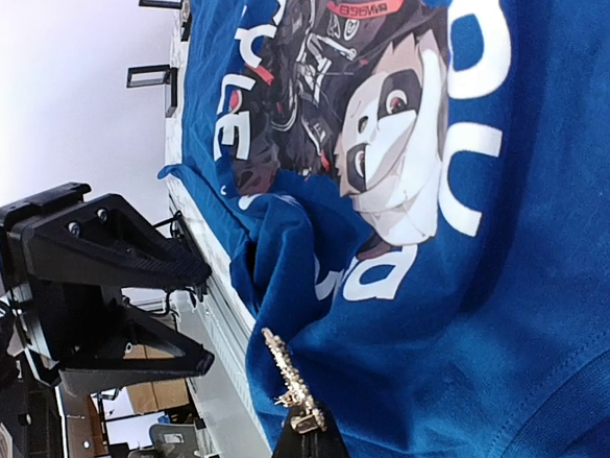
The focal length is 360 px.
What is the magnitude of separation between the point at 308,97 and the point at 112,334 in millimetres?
166

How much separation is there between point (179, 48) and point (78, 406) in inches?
40.28

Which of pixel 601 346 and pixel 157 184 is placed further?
pixel 157 184

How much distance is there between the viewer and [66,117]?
552 mm

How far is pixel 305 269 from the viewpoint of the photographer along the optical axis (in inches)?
5.98

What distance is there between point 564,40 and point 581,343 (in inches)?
3.24

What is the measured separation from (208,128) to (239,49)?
155 millimetres

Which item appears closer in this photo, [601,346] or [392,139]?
[601,346]

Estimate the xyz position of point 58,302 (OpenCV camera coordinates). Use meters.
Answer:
(-0.122, 0.036, 0.145)

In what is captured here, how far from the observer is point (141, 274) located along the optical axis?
0.131m

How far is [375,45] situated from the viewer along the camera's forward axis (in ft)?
0.432

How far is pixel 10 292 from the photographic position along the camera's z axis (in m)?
0.132

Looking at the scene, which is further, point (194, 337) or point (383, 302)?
point (194, 337)

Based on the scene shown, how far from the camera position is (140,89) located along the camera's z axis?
61.0 cm

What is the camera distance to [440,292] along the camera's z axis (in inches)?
4.04

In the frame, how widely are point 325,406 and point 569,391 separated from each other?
0.229 feet

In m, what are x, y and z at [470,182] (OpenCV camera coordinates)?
(0.044, -0.013, 0.088)

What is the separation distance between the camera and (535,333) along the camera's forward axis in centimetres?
8.5

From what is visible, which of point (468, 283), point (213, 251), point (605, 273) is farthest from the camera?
point (213, 251)

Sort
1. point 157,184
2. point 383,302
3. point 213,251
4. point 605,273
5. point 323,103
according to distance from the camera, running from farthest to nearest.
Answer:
point 157,184, point 213,251, point 323,103, point 383,302, point 605,273

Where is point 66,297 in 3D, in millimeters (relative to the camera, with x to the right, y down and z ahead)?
(-121, 34, 151)

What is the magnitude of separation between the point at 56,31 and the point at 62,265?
628 millimetres

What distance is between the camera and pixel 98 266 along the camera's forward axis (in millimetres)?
125
